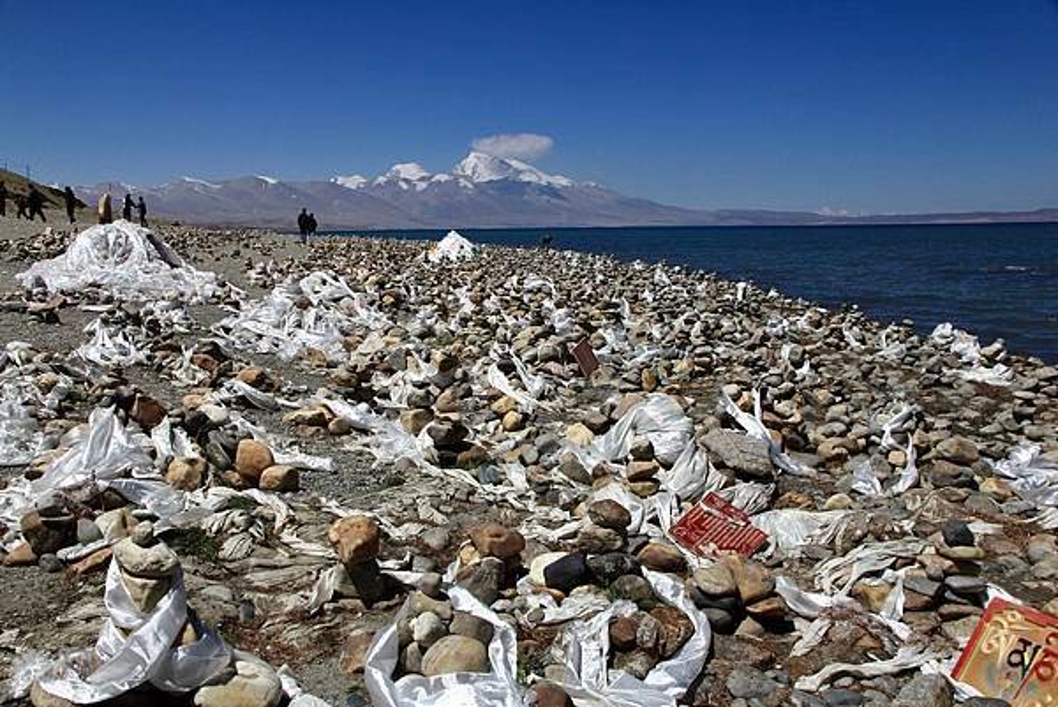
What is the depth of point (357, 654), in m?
3.63
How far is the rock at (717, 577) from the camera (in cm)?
424.2
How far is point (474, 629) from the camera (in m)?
3.65
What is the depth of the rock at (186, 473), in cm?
541.4
